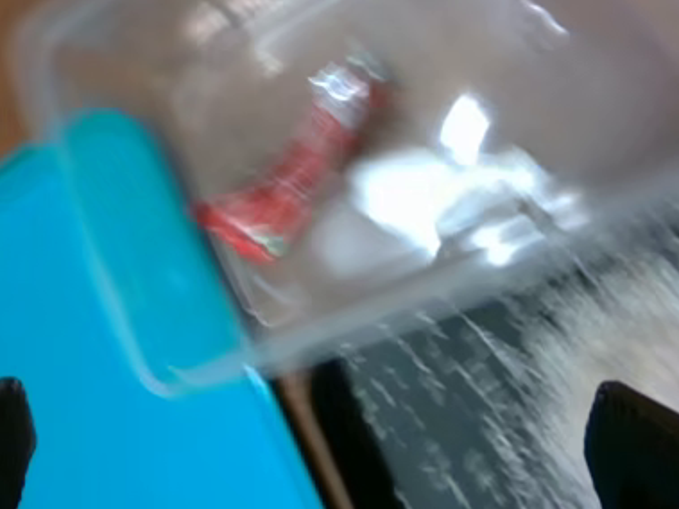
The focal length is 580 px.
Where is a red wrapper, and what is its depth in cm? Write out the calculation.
Position in the image: (253, 217)
Edge pixels: (229, 244), (376, 75)
Apparent size = sqrt((376 - 229)**2 + (244 - 75)**2) = 224 px
True size ~ 12.5 cm
Depth = focal length * true size / apparent size = 580 * 12.5 / 224 = 32.4 cm
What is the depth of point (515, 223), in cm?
28.6
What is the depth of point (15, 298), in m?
0.40
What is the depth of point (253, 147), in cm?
34.0
